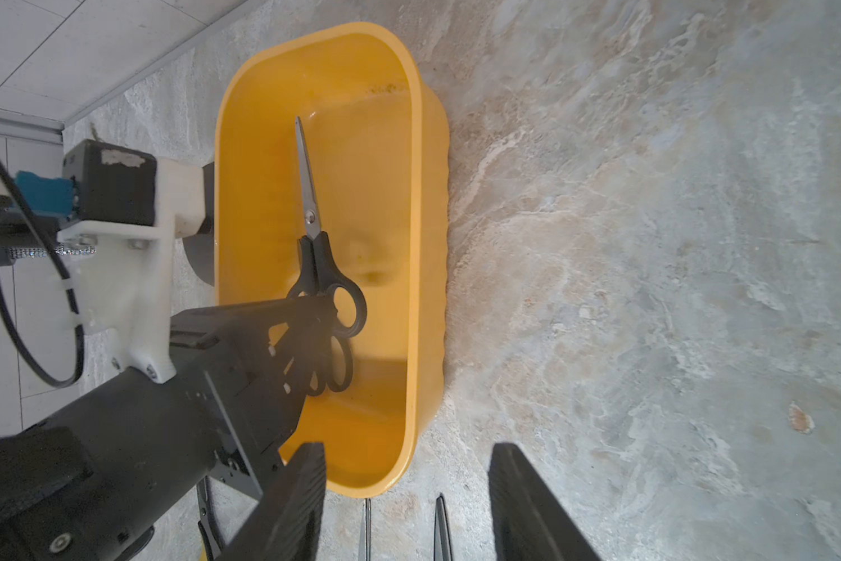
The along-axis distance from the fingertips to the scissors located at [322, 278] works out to 6 in.
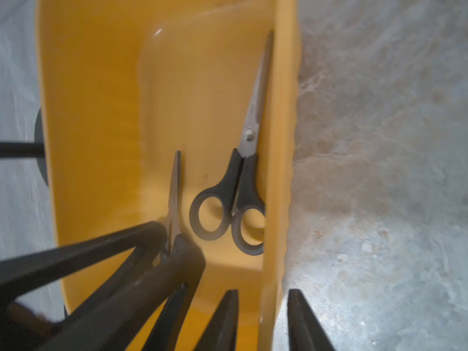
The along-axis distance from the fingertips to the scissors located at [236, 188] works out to 3 in.
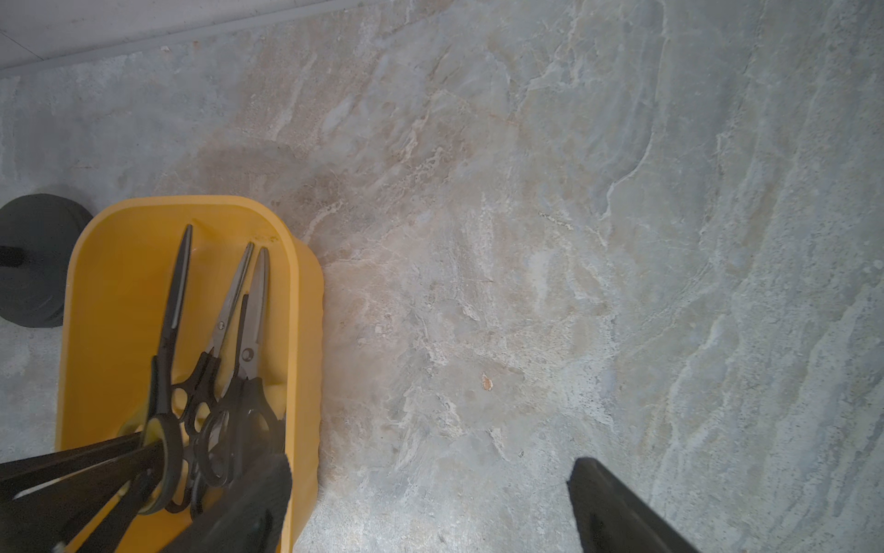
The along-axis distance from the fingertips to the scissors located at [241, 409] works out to 5 in.
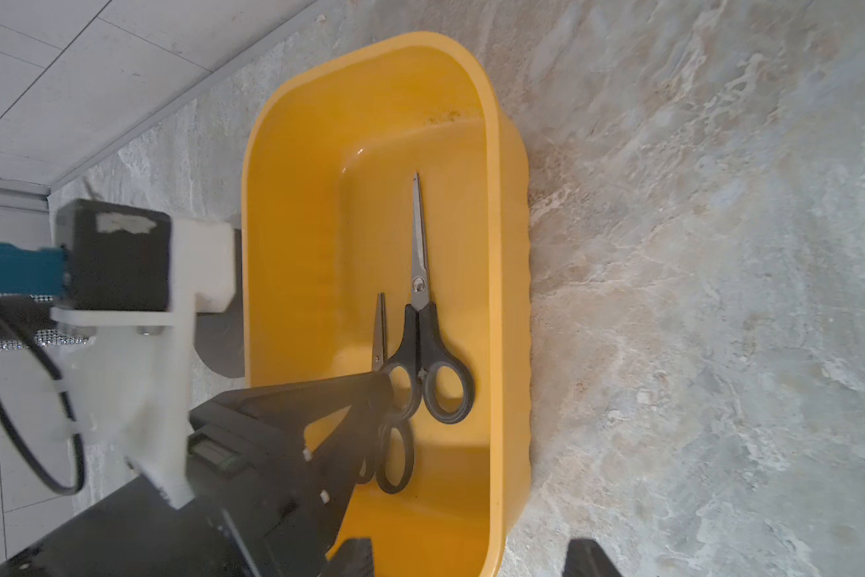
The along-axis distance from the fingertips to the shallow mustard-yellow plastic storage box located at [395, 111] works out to 9 in.
